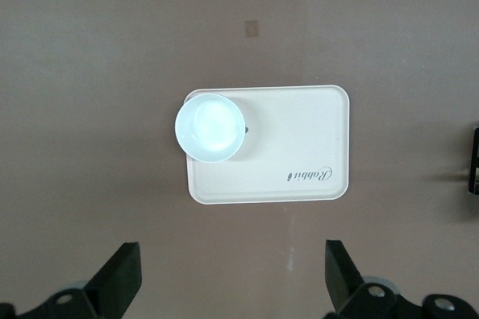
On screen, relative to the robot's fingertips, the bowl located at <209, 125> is higher.
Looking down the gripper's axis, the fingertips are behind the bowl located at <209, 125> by 41.0 cm.
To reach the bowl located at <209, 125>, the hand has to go left.
